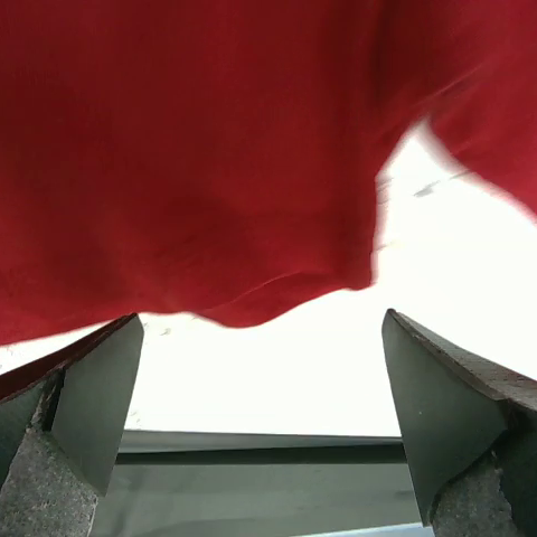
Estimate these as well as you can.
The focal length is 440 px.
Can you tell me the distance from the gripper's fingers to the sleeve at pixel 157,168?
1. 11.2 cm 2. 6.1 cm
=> 2
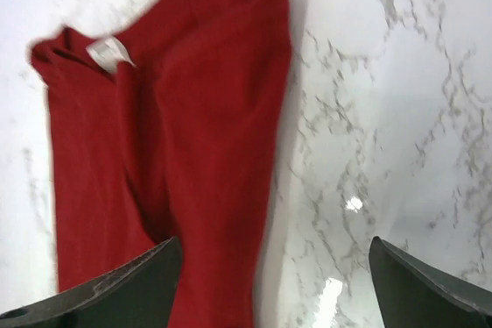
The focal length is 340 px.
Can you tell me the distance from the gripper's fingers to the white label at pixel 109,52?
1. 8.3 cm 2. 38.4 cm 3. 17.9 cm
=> 3
